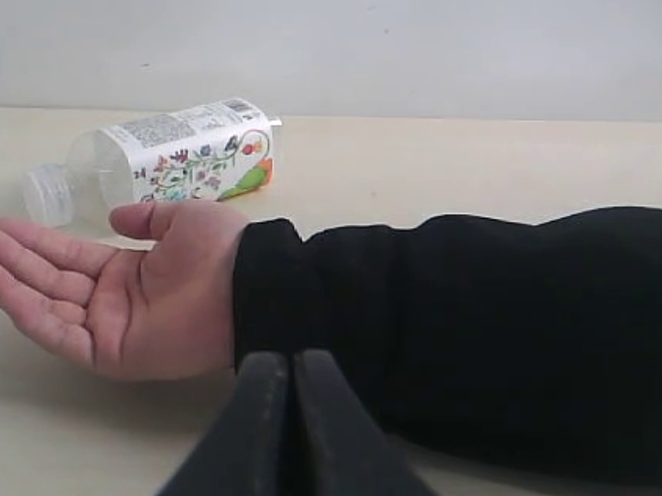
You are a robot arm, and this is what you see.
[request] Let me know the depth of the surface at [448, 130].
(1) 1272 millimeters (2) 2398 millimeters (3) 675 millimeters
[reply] 3
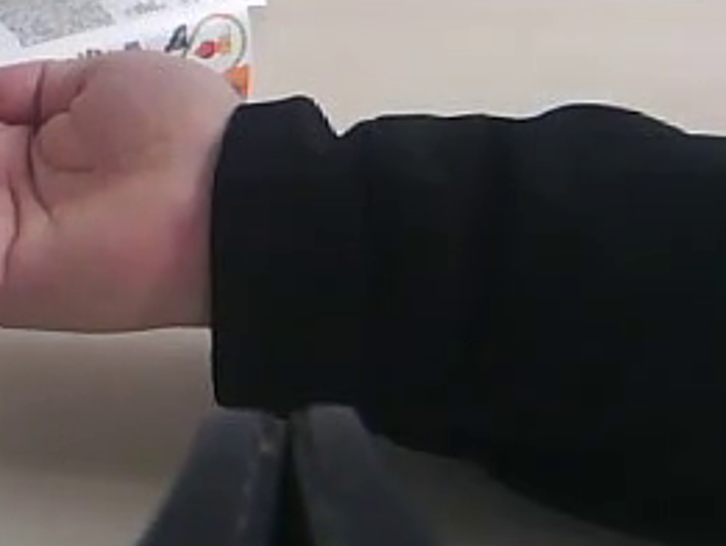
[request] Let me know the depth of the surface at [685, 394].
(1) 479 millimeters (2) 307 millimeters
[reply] 2
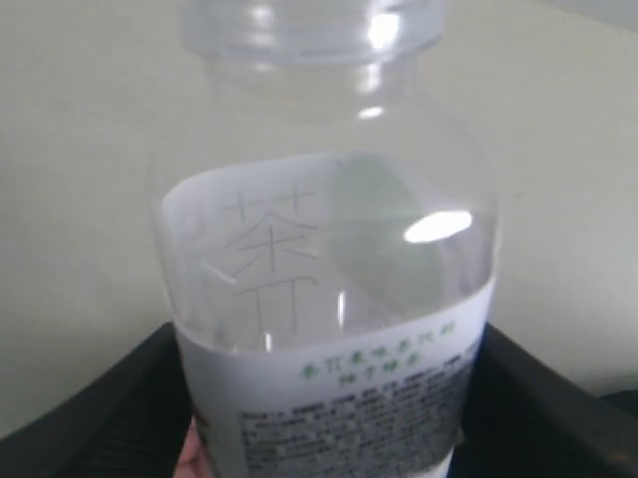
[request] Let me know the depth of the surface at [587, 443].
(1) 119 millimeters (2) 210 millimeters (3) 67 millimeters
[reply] 3
